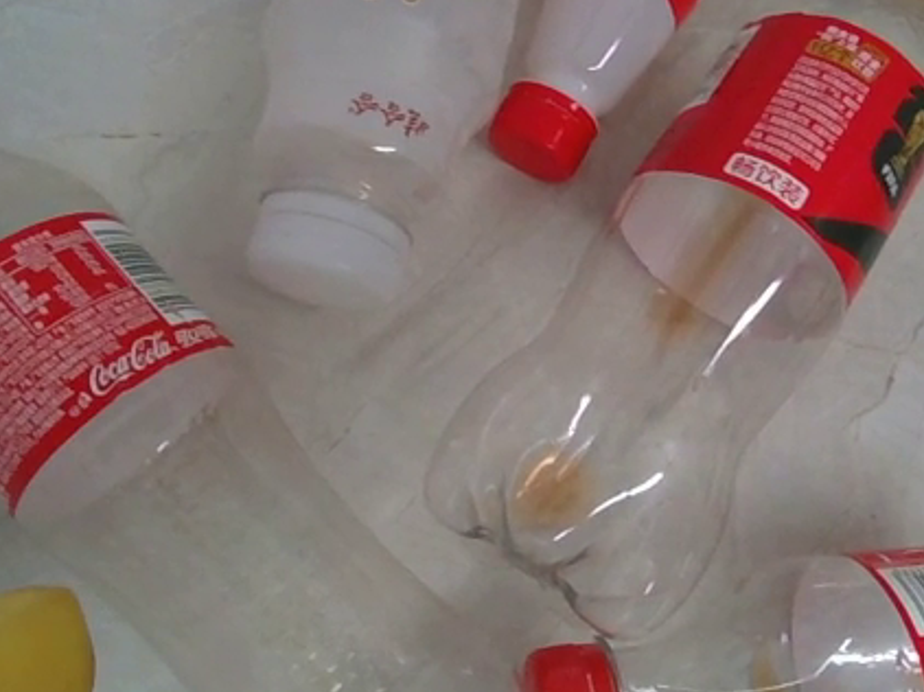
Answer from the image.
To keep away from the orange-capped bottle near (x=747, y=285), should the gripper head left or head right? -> Left.
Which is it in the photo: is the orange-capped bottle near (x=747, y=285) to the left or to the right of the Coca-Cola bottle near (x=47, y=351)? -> Right.
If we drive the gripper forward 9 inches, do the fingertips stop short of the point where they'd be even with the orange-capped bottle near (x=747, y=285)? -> No.
